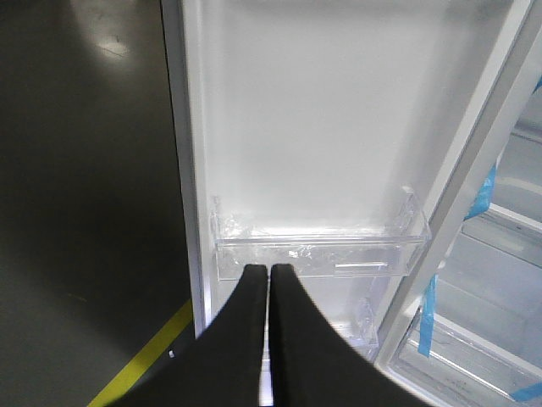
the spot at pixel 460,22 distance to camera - 17 inches
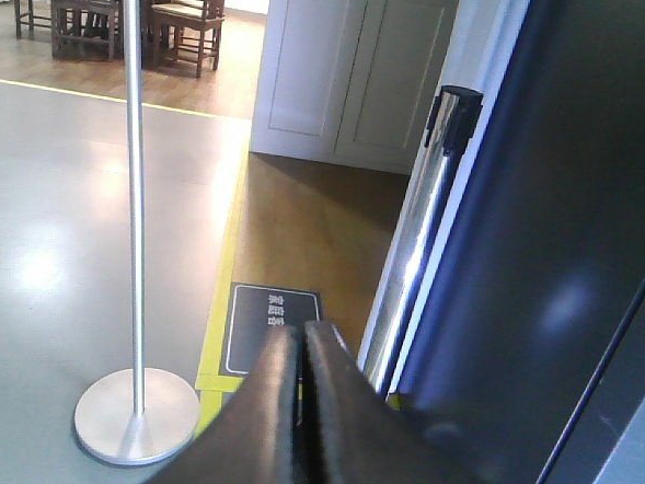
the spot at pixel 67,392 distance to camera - 49 inches
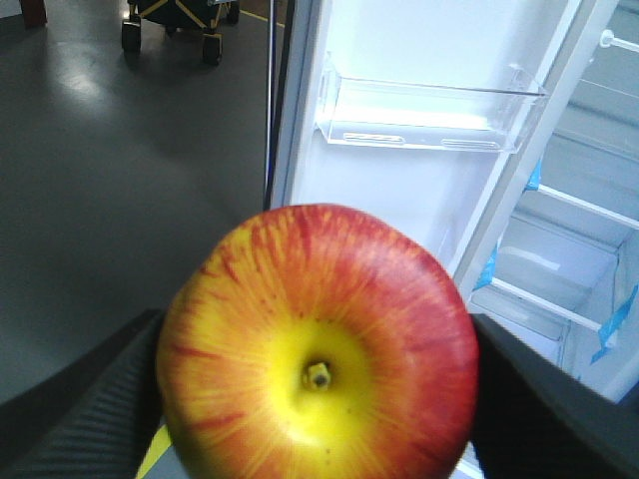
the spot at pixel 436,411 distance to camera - 4 inches
